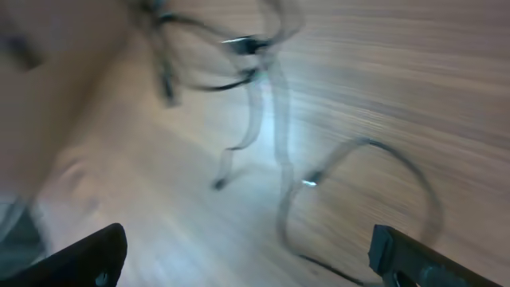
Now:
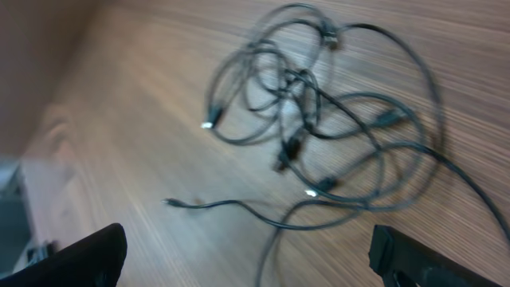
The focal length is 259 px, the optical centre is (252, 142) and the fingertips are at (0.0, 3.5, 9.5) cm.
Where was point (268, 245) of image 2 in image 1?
[280, 222]
